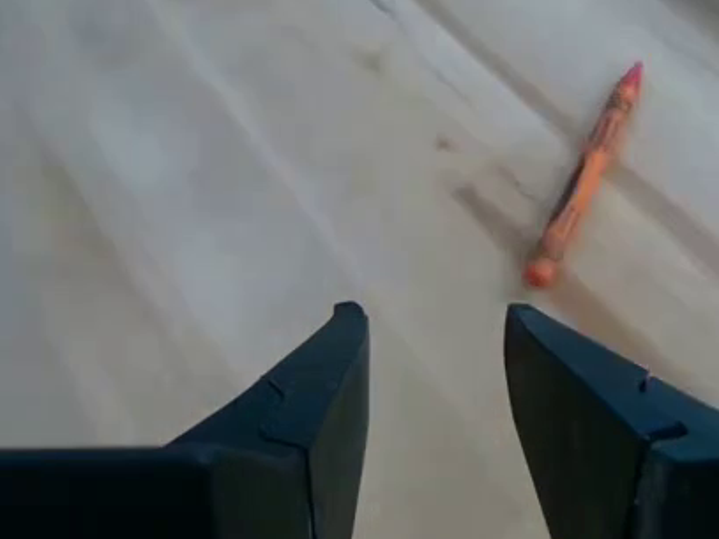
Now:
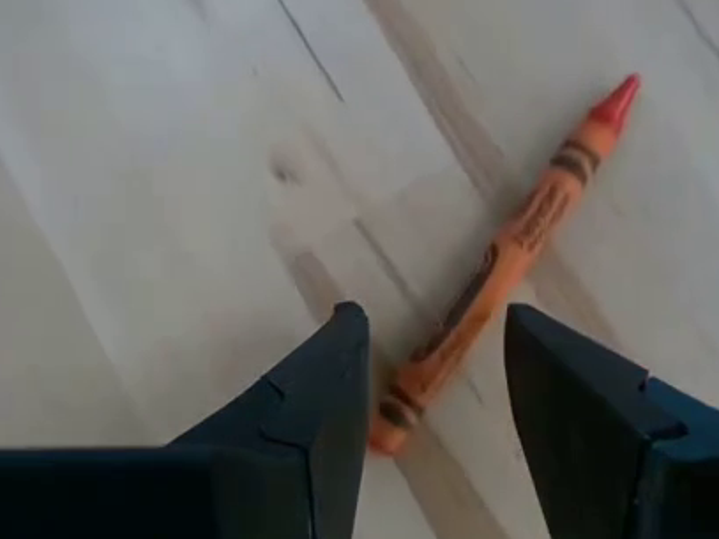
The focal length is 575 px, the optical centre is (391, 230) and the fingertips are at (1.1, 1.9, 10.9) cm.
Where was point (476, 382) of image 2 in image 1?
[596, 238]
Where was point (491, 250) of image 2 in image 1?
[581, 157]
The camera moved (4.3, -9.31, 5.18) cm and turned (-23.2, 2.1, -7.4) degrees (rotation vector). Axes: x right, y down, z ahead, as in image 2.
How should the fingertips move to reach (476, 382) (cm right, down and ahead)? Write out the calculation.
Same point in image 1: (596, 238)
Lens distortion: small
With the camera's turn undone = (596, 238) rotated by (23.2, -2.1, 7.4) degrees = (599, 23)
Disparity in y = 23 - 382 = -359 px
Pixels from centre = 23 - 230 = -207 px
Depth = (focal length * move down - pixels from centre * move ahead) / disparity = (575 * (-9.31) - (-207) * 5.18) / (-359) = (-5353.25 - (-1072.26)) / (-359) = -4280.99 / (-359) = 11.9 cm
Right of the camera = (x - centre x) * depth / focal length = (476 - 391) * 11.9 / 575 = 1.8 cm
Down from the camera = (y - centre y) * depth / focal length = (382 - 230) * 11.9 / 575 = 3.1 cm
From the fingertips = (right, down, depth) - fingertips = (1.8, 3.1, 11.9) - (1.1, 1.9, 10.9) = (0.7, 1.2, 1.0) cm
If I closed now, would that point be between the fingertips? maybe
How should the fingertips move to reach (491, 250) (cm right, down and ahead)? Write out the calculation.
Same point in image 1: (581, 157)
Lens distortion: small
With the camera's turn undone = (581, 157) rotated by (23.2, -2.1, 7.4) degrees = (607, -75)
Disparity in y = -75 - 250 = -325 px
Pixels from centre = -75 - 230 = -305 px
Depth = (focal length * move down - pixels from centre * move ahead) / disparity = (575 * (-9.31) - (-305) * 5.18) / (-325) = (-5353.25 - (-1579.9)) / (-325) = -3773.35 / (-325) = 11.6 cm
Right of the camera = (x - centre x) * depth / focal length = (491 - 391) * 11.6 / 575 = 2.0 cm
Down from the camera = (y - centre y) * depth / focal length = (250 - 230) * 11.6 / 575 = 0.4 cm
From the fingertips = (right, down, depth) - fingertips = (2.0, 0.4, 11.6) - (1.1, 1.9, 10.9) = (0.9, -1.5, 0.7) cm
If I closed now, would that point be between the fingertips? maybe
